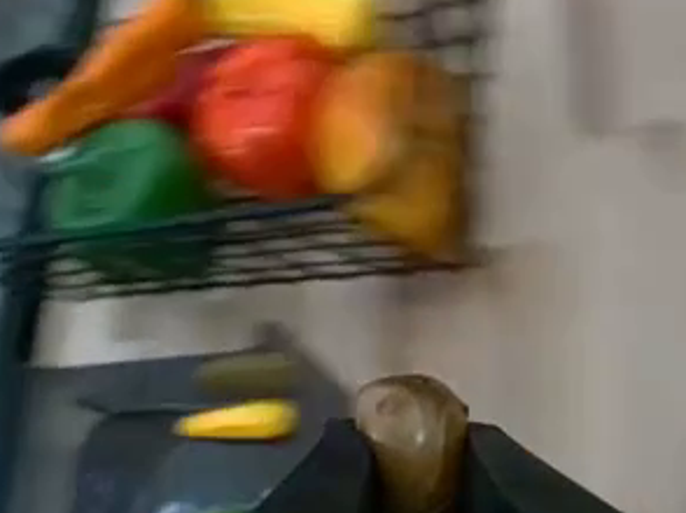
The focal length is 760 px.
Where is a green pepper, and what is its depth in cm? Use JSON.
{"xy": [129, 178], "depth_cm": 34.9}
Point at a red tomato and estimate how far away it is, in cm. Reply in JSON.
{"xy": [262, 82], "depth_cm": 34.8}
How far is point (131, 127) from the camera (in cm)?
36.2
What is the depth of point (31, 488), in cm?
38.1
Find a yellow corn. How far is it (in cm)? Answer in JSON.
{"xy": [257, 8], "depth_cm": 38.6}
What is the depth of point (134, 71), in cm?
37.2
